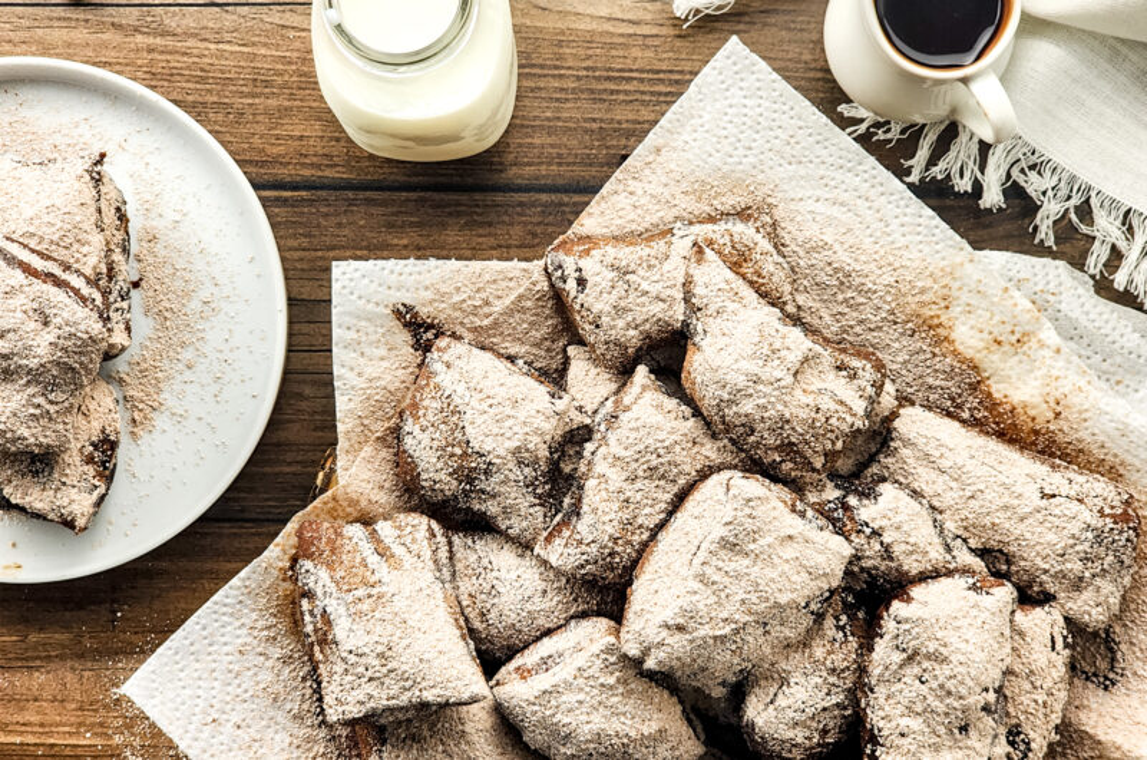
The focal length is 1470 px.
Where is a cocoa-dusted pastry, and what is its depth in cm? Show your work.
Position in the image: (1020, 511)
Edges: (891, 430), (1129, 582)
Apparent size = sqrt((1129 - 891)**2 + (582 - 430)**2) = 282 px
Actual size ~ 9.7 cm
Depth = focal length * actual size / apparent size = 1470 * 9.7 / 282 = 50.6 cm
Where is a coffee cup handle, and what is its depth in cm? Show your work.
Position in the image: (985, 108)
Edges: (971, 76), (1001, 141)
Apparent size = sqrt((1001 - 971)**2 + (141 - 76)**2) = 72 px
Actual size ~ 2.5 cm
Depth = focal length * actual size / apparent size = 1470 * 2.5 / 72 = 51.0 cm
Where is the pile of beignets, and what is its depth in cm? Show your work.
Position in the image: (701, 545)
Edges: (300, 534), (1131, 557)
Apparent size = sqrt((1131 - 300)**2 + (557 - 534)**2) = 831 px
Actual size ~ 28.4 cm
Depth = focal length * actual size / apparent size = 1470 * 28.4 / 831 = 50.2 cm
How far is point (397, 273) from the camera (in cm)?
54.5
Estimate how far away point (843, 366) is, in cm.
50.6
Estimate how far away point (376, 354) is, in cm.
54.8
